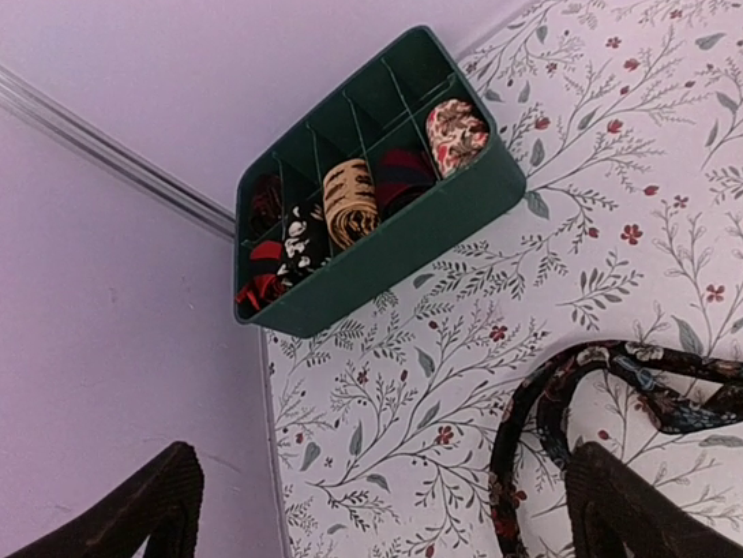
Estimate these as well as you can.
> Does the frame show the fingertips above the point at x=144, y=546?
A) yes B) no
A
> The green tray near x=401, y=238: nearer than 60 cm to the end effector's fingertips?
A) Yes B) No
A
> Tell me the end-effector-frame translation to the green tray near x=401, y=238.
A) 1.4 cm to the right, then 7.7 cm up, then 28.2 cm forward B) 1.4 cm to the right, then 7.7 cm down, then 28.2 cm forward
B
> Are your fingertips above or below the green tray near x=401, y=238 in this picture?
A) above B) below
B
